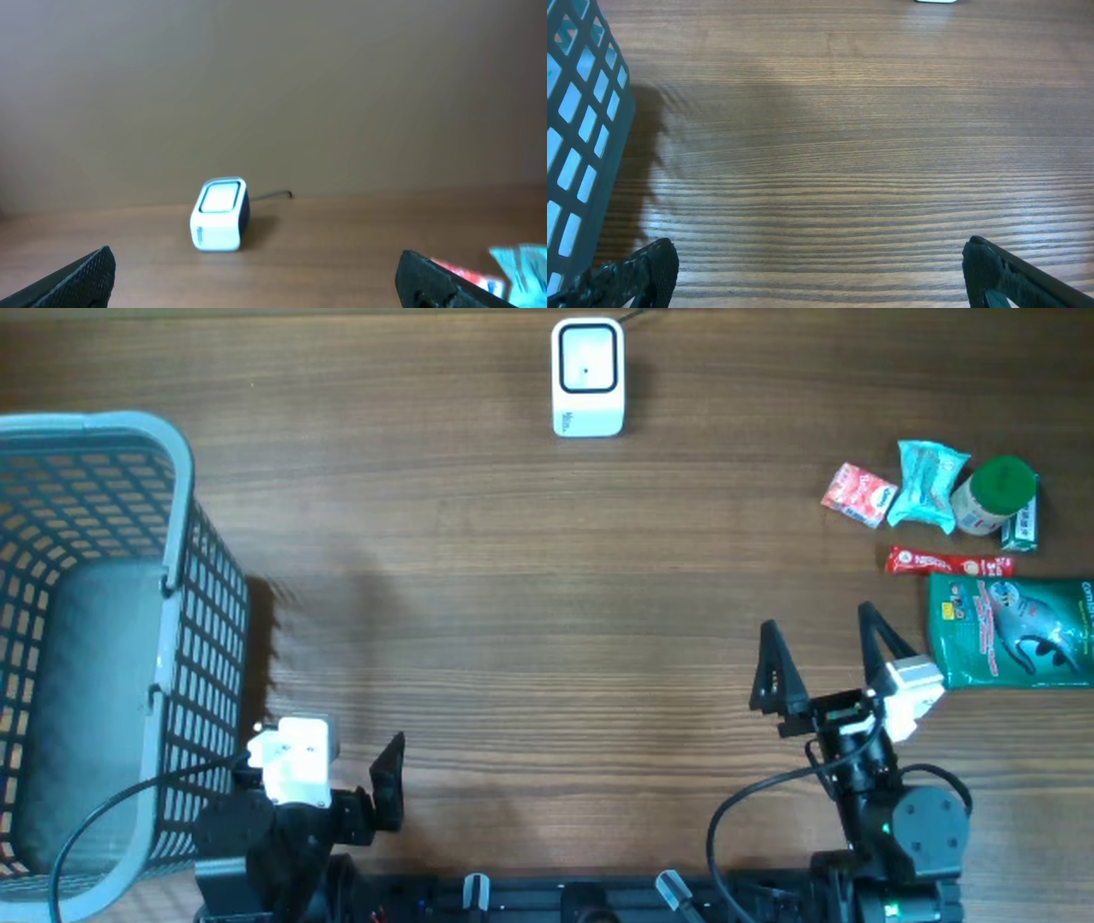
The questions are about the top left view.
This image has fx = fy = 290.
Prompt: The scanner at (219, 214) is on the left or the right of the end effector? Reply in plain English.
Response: Left, judging by the image.

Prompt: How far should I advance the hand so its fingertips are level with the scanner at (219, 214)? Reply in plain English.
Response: The scanner at (219, 214): 34.8 cm.

